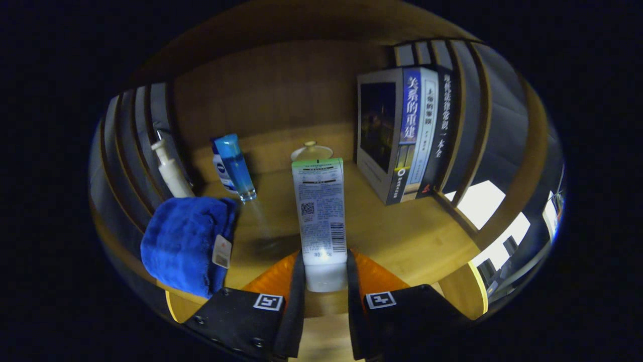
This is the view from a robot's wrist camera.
<question>Ignore everything else; how wide is the white tube?</question>
<answer>34mm</answer>
<question>Depth-wise, which is further back, the wooden countertop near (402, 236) or the white tube?</question>
<answer>the wooden countertop</answer>
